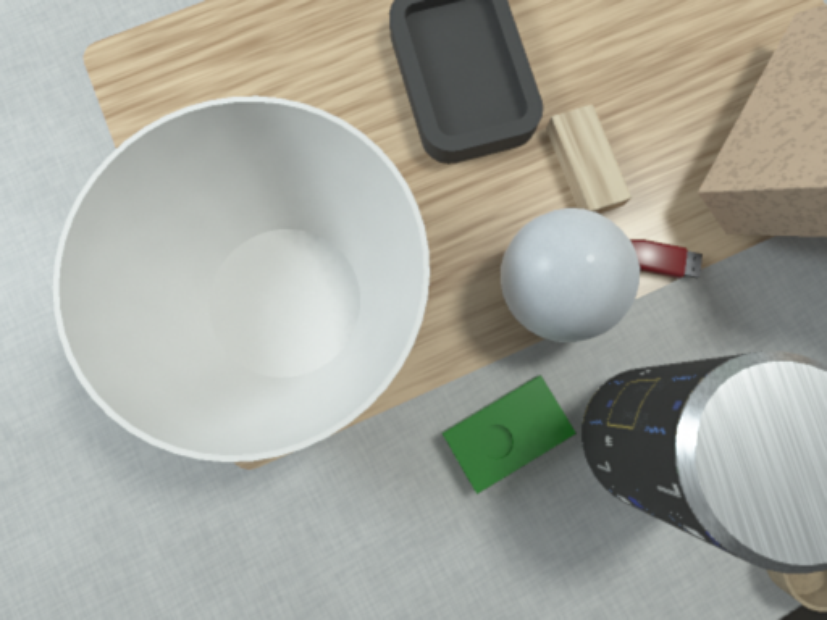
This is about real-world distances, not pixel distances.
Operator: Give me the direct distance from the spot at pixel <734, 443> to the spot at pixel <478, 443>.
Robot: 12.2cm.
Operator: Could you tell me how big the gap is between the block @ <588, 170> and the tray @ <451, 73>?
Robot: 0.6cm.
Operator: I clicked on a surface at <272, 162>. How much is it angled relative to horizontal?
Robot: 65 deg.
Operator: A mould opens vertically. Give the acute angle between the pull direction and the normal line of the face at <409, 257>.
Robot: 71 deg.
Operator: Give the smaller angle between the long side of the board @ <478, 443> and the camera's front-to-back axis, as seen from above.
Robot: 58 deg.
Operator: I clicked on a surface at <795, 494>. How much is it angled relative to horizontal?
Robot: 0 deg.
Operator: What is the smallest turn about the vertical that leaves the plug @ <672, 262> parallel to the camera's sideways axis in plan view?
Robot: 12 deg.
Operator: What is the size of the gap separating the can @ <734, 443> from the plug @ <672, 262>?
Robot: 5.3cm.
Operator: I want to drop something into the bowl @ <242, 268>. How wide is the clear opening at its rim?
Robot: 14.8cm.
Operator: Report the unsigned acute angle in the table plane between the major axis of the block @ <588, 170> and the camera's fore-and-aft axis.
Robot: 21 deg.
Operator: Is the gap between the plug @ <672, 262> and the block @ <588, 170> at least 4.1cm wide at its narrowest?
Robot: No.
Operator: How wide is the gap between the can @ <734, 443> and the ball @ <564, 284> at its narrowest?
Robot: 2.4cm.
